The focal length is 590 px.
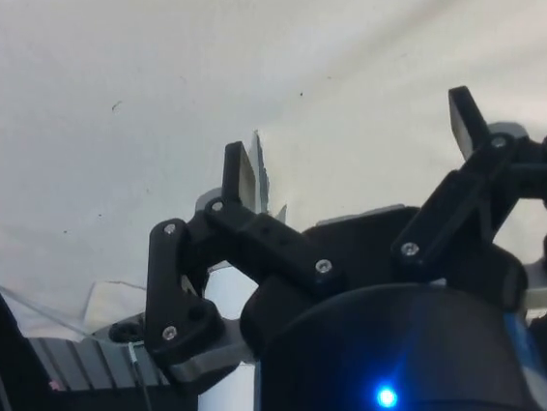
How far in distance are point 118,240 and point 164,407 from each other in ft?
1.384

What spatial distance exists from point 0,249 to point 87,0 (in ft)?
1.264

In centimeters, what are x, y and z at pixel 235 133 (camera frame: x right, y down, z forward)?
(-4.2, -8.0, 65.3)

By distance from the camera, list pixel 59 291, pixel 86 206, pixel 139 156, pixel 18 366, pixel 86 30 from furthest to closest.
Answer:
1. pixel 18 366
2. pixel 59 291
3. pixel 86 206
4. pixel 139 156
5. pixel 86 30

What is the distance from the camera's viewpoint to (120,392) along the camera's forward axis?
1.046 m

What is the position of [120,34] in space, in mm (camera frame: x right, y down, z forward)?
(-147, -164, 565)

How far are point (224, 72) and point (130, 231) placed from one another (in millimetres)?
268

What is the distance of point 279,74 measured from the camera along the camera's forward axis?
60.3 cm

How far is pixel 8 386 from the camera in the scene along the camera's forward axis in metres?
1.031

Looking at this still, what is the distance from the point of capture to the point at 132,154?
66.8 centimetres

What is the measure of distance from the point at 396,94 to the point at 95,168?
0.349 metres

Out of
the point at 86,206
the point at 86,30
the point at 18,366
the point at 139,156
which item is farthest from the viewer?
the point at 18,366

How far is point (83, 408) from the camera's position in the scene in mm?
1053

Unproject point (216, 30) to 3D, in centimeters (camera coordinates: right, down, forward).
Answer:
(-5.4, -16.8, 56.6)

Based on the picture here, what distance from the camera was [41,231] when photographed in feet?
2.460

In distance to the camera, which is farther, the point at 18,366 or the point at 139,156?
the point at 18,366

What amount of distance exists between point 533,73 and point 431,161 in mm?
142

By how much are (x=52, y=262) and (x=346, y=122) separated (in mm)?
437

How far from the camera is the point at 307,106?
632 millimetres

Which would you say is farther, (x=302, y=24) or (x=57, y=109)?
(x=57, y=109)

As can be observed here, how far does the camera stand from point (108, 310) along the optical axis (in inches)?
33.80

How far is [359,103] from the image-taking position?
2.071 ft

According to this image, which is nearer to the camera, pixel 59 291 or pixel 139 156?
pixel 139 156
